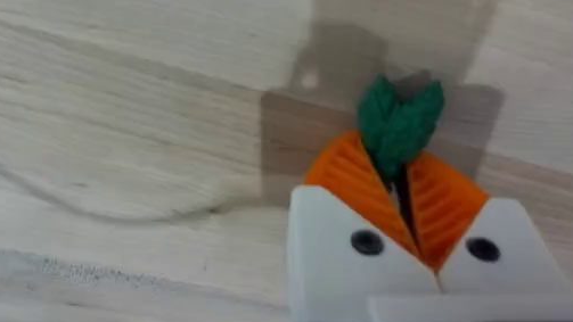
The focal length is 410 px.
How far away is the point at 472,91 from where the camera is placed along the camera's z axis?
0.583 ft

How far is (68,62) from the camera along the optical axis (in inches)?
6.60

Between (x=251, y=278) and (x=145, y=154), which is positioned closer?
(x=145, y=154)

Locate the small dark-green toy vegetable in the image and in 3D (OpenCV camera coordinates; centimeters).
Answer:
[400, 122], at (4.8, -1.6, 17.5)

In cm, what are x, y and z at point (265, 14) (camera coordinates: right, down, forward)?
(-0.8, -5.7, 15.9)

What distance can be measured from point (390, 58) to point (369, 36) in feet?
0.042

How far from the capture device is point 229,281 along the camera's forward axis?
9.30 inches

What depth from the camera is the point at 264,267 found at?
0.231 metres

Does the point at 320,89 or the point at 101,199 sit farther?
the point at 101,199

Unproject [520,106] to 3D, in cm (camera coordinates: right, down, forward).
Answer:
(10.3, -2.4, 18.6)

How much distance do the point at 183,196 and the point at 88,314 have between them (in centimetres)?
10.8

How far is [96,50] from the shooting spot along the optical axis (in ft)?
0.542

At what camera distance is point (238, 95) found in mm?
178

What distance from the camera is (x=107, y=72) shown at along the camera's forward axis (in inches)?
6.69

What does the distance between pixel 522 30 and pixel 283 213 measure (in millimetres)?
130

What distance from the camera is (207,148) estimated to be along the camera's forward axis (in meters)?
0.189

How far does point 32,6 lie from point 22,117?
50mm
